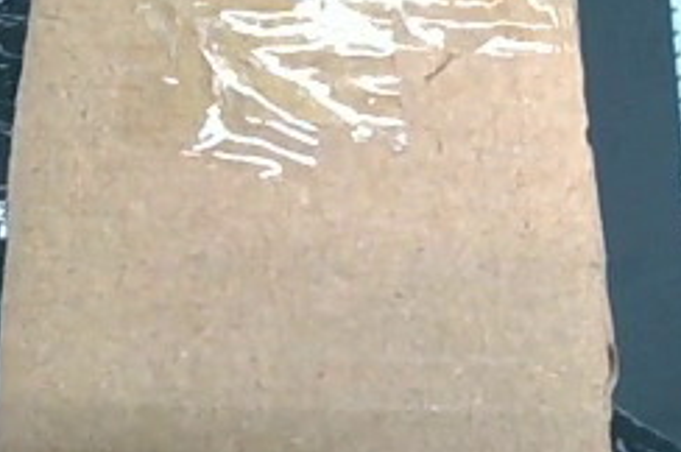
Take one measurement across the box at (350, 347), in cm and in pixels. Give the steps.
Actual size ≈ 4.9 cm
Endpoints: (0, 350), (608, 346)
Size in pixels = √((608 − 0)² + (350 − 346)²) = 608 px
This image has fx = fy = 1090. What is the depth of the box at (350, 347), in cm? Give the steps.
Distance = focal length × actual size ÷ size in pixels = 1090 × 4.9 ÷ 608 = 8.8 cm
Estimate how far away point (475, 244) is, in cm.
9.1
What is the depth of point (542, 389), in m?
0.088
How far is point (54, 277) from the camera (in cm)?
8.7
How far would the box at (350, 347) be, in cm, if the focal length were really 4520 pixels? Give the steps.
Distance = focal length × actual size ÷ size in pixels = 4520 × 4.9 ÷ 608 = 36.4 cm
